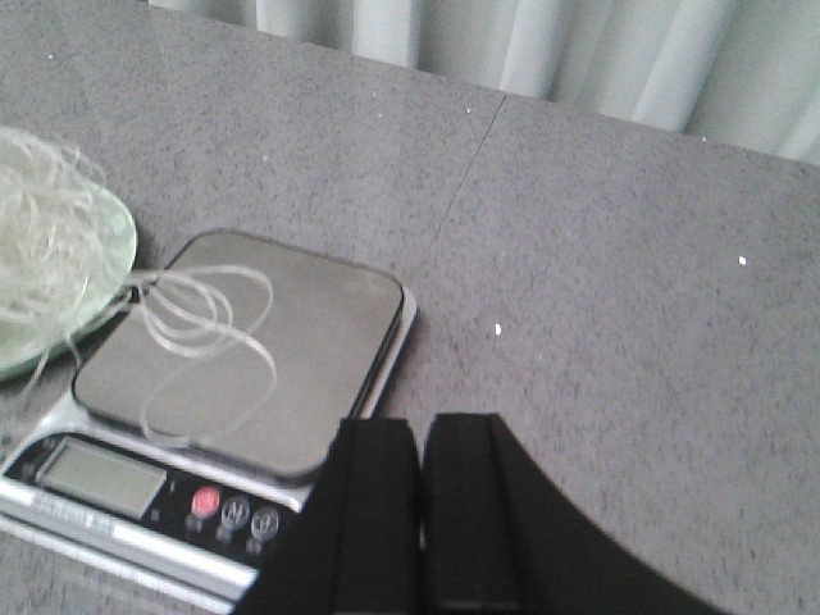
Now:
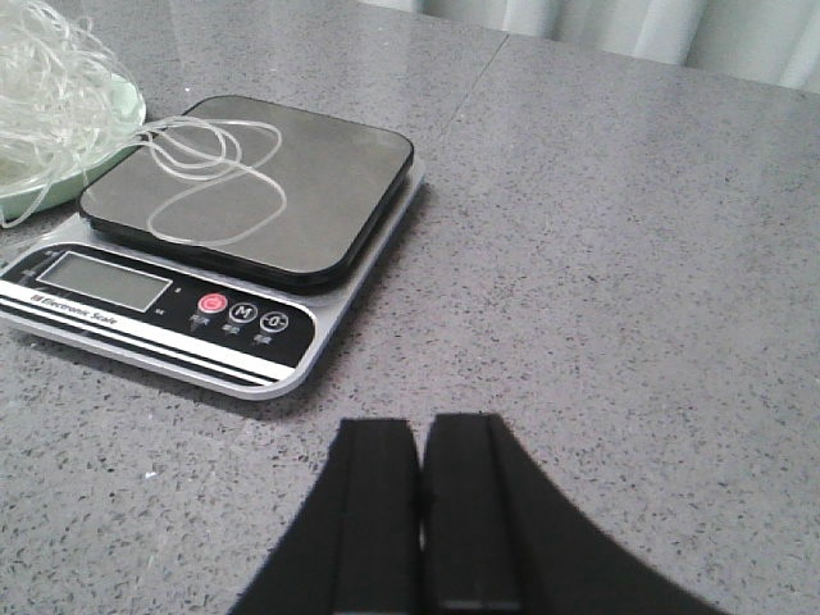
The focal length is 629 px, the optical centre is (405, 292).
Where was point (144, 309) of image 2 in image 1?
[141, 511]
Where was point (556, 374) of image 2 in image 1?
hidden
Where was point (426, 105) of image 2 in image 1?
[419, 200]
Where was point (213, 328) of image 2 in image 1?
[206, 534]
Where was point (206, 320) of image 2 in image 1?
[200, 524]
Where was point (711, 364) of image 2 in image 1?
[689, 539]
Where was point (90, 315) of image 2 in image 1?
[89, 521]
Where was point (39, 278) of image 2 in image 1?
[39, 473]
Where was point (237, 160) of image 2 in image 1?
[229, 324]
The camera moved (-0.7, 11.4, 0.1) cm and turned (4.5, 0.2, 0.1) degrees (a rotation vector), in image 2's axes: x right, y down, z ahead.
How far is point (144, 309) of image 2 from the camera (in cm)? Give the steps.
Match in image 1: (141, 511)
Lens distortion: small
With the camera's turn undone = (141, 511) rotated by (-4.5, -0.2, -0.1) degrees = (131, 569)
Parallax in y = 569 - 309 = 260 px
Pixels from centre = 569 - 292 = 277 px
Depth = (focal length · move down - pixels from centre · move ahead) / parallax = (629 · 11.4 - 277 · 0.1) / 260 = (7170.6 - 27.7) / 260 = 7142.9 / 260 = 27.5 cm
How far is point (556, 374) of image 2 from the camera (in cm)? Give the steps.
Match in image 1: hidden, so can't triangulate
Depth by eye ≈ 29.5 cm
